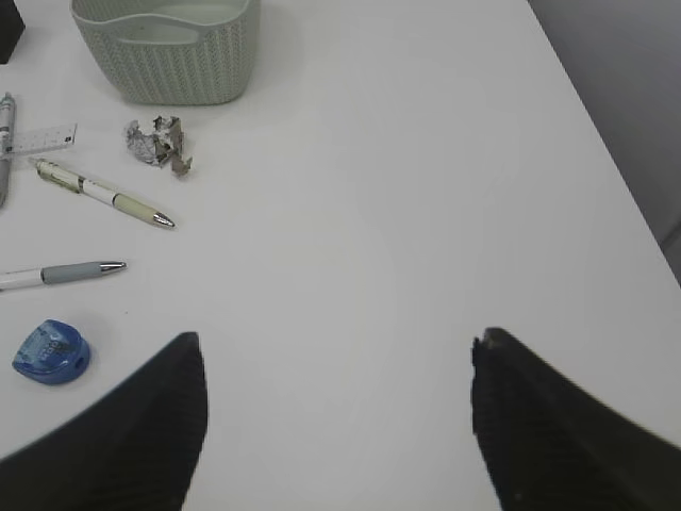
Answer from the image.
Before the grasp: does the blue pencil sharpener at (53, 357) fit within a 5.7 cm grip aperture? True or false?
true
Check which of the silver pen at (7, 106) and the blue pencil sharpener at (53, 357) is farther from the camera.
the silver pen
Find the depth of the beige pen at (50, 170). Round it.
roughly 17 in
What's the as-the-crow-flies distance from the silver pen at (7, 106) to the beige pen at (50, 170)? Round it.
roughly 4 in
